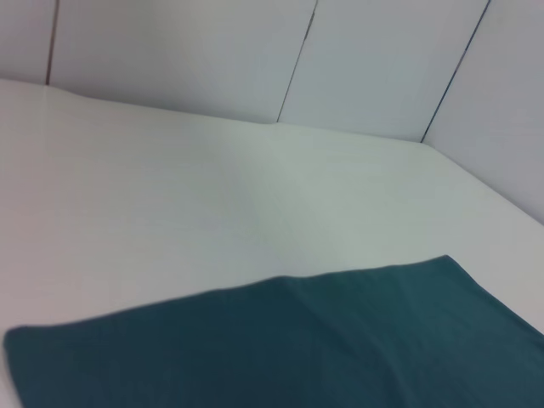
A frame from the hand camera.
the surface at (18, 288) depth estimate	0.40 meters
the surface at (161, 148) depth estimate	0.69 meters
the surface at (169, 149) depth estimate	0.69 meters
